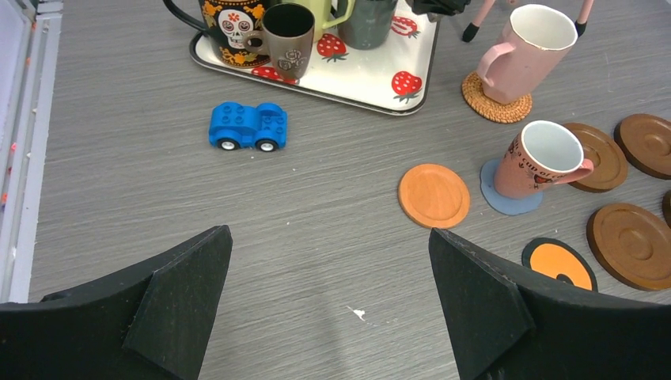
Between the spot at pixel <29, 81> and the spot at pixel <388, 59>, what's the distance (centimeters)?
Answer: 53.0
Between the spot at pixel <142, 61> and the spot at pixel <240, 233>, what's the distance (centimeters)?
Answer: 31.5
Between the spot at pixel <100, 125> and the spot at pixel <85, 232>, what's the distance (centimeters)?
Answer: 14.9
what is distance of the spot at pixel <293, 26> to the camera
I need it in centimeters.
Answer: 45.8
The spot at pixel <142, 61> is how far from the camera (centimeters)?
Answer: 49.6
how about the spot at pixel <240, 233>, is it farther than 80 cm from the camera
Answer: No
